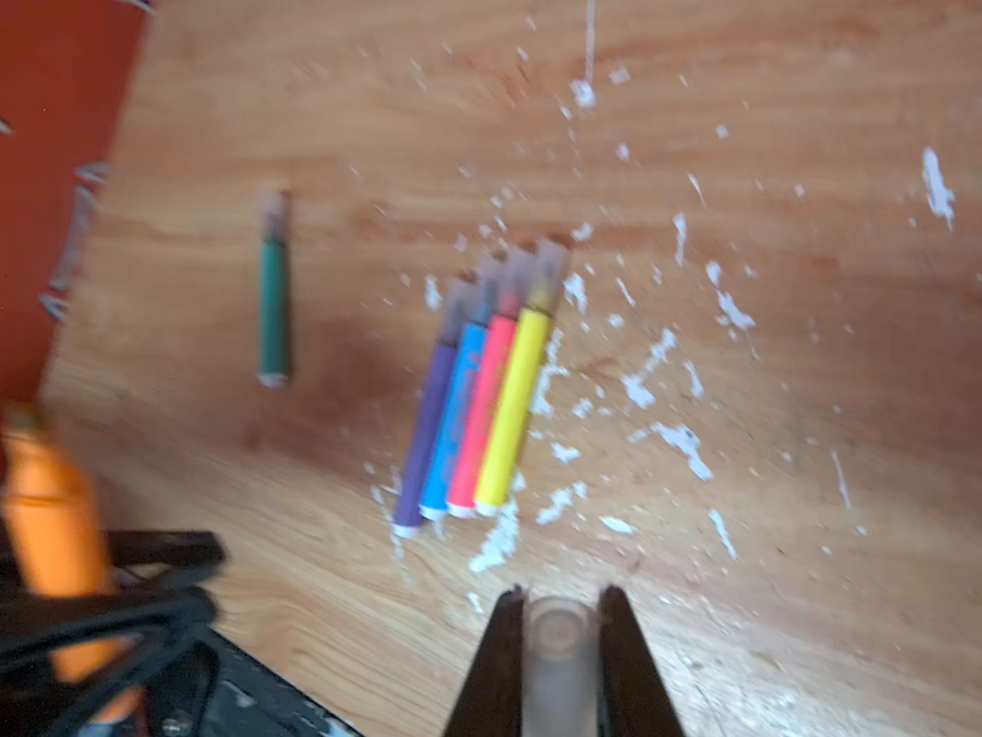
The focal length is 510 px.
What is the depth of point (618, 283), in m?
0.255
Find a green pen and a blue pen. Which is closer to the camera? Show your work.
Green pen: pixel (275, 345), depth ≈ 35.0 cm
Blue pen: pixel (475, 332), depth ≈ 27.4 cm
Depths: 27.4 < 35.0
Closer: blue pen
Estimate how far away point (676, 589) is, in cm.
21.6
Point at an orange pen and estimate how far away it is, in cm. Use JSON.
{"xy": [49, 504], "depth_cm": 13.0}
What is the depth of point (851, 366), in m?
0.204
